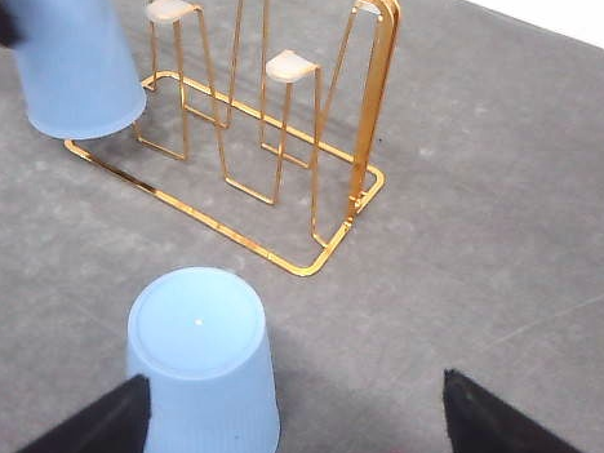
what depth is the spot at pixel (121, 253) at
1) 39.4 centimetres
2) 71.5 centimetres
1
What is the depth value of the spot at pixel (461, 218)?
1) 27.3 centimetres
2) 44.7 centimetres
2
Please tell me the depth of the spot at pixel (327, 451) as seen from the camera.
1) 73.9 centimetres
2) 31.6 centimetres
3) 20.7 centimetres
4) 48.3 centimetres
2
How far from the camera would you say the spot at pixel (114, 190) is?
1) 43.2 centimetres
2) 4.9 centimetres
3) 20.9 centimetres
4) 10.1 centimetres
1
Can you measure the spot at pixel (114, 190) to the spot at pixel (576, 130)?
1) 139.8 centimetres
2) 75.1 centimetres
3) 40.3 centimetres
3
Give me the range from the camera to the spot at pixel (338, 10).
1) 63.9 centimetres
2) 41.1 centimetres
1
what depth is the spot at pixel (576, 130) at
1) 75.6 centimetres
2) 53.5 centimetres
2
